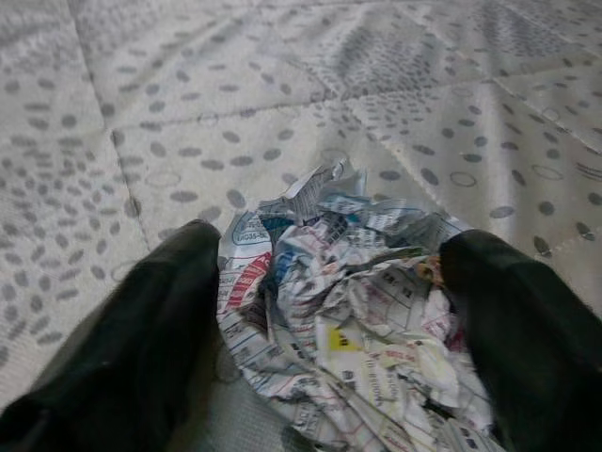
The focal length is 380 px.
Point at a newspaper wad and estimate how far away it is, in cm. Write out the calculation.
Location: (335, 324)
Edge pixels: (220, 328), (446, 298)
Size in the image = √((446 - 220)² + (328 - 298)²) = 228 px
Physical size ≈ 5.5 cm
Depth = focal length · physical size / size in the image = 380 · 5.5 / 228 = 9.2 cm
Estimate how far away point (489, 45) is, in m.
0.230
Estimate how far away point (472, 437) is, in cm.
7.2
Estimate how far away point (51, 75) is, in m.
0.156
